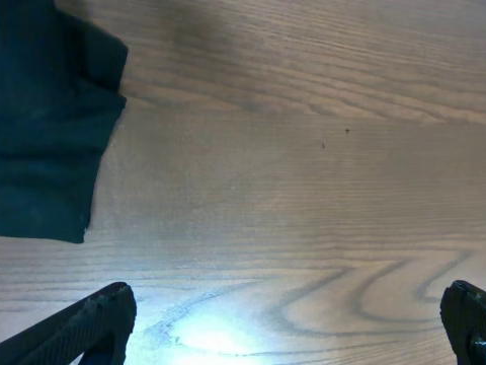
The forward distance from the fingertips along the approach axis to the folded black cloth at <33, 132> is 0.16 m.
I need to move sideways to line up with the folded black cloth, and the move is 0.19 m to the left.
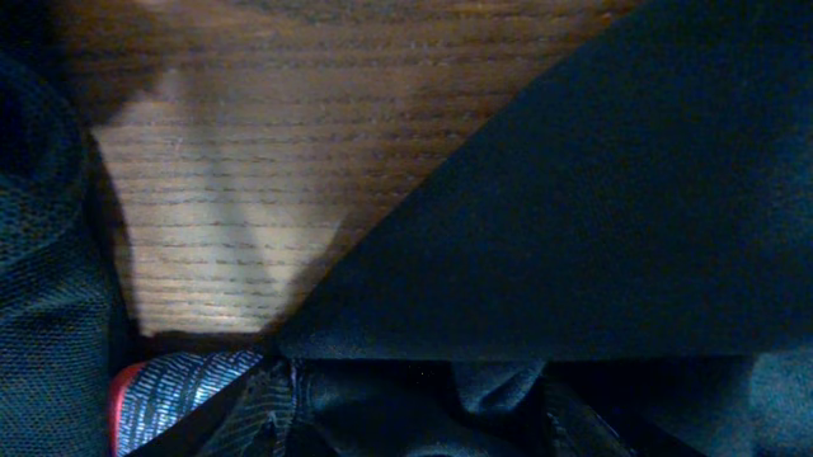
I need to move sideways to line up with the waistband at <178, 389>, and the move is 0.05 m to the left.
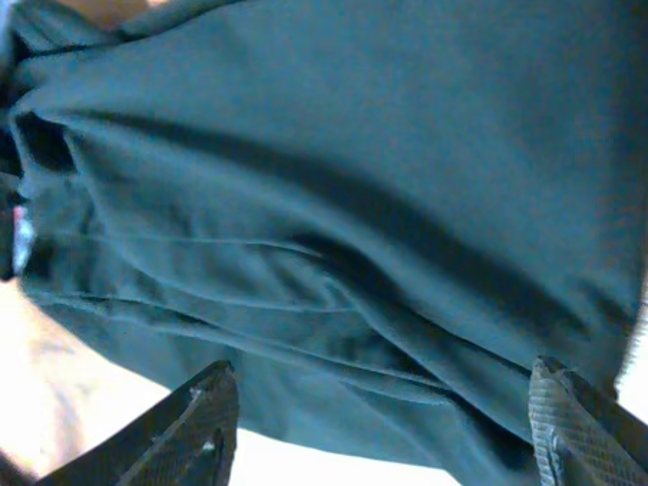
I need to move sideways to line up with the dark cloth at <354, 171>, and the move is 0.01 m to the left.
